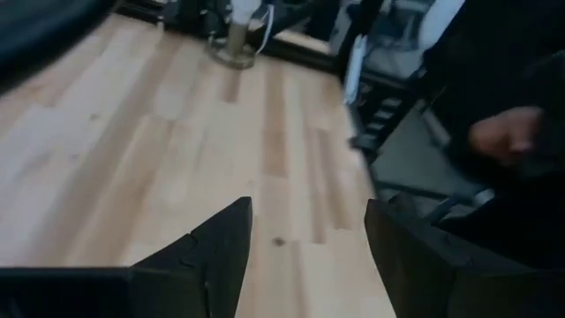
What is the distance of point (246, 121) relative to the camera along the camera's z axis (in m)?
0.485

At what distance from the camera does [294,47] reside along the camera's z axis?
0.714 metres

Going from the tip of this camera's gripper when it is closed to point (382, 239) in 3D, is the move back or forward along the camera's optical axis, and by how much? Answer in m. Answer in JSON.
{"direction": "back", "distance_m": 0.018}

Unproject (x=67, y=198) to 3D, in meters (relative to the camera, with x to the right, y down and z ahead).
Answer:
(-0.231, 0.039, 0.301)

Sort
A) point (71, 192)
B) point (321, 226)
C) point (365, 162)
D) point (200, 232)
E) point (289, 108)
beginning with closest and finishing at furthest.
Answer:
point (200, 232)
point (71, 192)
point (321, 226)
point (365, 162)
point (289, 108)

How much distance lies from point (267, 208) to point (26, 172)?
0.271 metres

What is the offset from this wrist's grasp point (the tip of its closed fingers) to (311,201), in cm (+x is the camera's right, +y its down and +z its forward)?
(2.8, 3.8, 29.6)

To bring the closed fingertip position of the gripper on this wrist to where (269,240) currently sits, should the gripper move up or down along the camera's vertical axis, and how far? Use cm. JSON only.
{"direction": "down", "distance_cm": 7.6}

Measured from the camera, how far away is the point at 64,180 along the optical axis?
0.313 metres

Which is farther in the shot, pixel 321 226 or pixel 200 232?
pixel 321 226

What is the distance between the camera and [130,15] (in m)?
0.601

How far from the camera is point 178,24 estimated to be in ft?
2.001

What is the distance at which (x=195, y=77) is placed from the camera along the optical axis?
0.525 metres

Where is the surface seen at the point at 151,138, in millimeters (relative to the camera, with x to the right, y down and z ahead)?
(-184, -32, 393)

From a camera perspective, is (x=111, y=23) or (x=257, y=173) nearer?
(x=257, y=173)

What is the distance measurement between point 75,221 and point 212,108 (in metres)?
0.260

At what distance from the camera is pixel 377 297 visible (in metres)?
0.335

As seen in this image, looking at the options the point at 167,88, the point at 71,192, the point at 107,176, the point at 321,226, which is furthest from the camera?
the point at 167,88

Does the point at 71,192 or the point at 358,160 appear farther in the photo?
the point at 358,160

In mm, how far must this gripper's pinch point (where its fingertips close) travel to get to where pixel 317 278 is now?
249

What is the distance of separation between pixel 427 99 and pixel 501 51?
0.198 metres

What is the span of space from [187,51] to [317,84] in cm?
28.7

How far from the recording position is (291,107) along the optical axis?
556 millimetres

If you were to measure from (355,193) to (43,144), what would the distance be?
0.417m

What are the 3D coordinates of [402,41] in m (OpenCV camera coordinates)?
(0.983, -1.006, 2.372)

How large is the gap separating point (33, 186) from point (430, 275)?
37.9 cm

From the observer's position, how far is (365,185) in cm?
46.7
